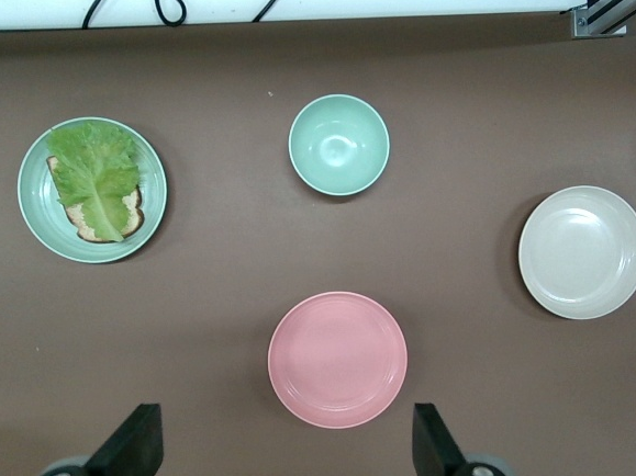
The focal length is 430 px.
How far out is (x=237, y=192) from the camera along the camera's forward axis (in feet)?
2.013

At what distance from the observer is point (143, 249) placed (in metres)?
0.605

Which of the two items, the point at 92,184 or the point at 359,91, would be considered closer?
the point at 92,184

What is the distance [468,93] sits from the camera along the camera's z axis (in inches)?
24.95

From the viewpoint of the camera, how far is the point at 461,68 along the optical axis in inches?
24.95

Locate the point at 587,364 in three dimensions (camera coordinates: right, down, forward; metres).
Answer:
(0.410, 0.193, 0.639)

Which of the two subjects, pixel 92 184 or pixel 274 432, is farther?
pixel 274 432

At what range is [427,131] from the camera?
0.630 meters

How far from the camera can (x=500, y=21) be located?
2.092ft

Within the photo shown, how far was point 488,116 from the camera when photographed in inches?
25.00

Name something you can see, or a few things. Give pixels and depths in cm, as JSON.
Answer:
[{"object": "pink plate", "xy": [337, 361], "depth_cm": 61.6}]

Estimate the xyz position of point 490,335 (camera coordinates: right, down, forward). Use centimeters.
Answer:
(25.8, 14.6, 63.2)

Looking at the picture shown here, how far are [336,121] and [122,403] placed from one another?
1.671 feet

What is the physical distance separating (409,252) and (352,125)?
20.2cm

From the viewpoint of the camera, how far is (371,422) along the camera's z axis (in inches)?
24.46

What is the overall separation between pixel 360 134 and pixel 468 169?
169mm

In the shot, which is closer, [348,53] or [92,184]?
[92,184]

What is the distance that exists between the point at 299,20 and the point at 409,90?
0.188 m
